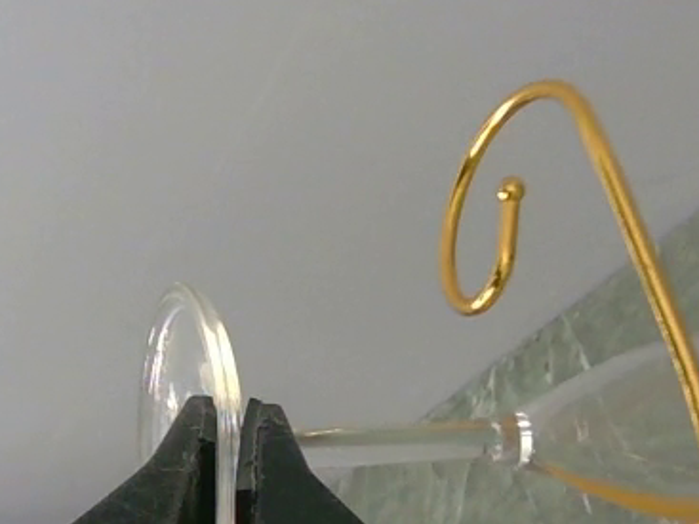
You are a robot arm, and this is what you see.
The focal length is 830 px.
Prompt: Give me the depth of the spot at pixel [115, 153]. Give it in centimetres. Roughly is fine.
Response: 43 cm

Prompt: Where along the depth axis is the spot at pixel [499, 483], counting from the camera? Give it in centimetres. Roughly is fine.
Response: 66 cm

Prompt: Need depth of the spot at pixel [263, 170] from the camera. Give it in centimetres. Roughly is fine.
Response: 45 cm

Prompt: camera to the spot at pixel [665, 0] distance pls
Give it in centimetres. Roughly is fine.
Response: 40 cm

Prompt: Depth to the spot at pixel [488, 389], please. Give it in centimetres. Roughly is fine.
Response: 69 cm

